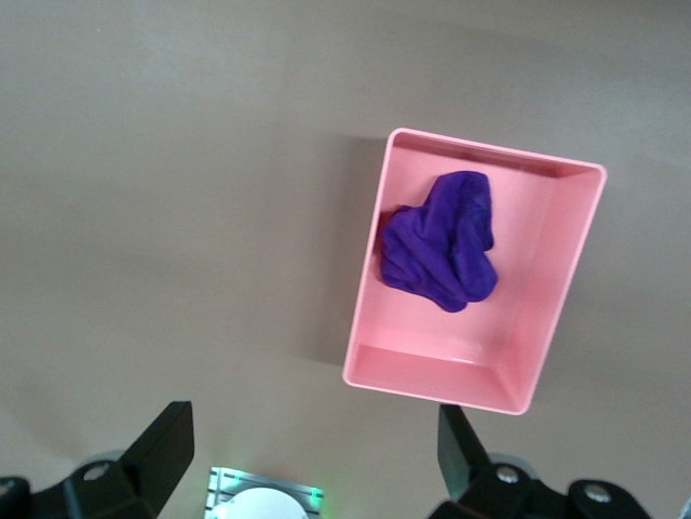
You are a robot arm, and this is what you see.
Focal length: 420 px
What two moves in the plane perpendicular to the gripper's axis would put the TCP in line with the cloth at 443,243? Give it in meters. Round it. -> right 0.14m, then up 0.04m
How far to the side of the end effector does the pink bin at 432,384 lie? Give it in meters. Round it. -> right 0.13m
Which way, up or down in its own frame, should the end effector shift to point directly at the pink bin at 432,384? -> down
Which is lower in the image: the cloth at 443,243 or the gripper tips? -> the gripper tips
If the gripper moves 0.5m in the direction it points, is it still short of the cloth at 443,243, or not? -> no
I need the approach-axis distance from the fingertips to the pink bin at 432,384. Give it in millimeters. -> about 383mm
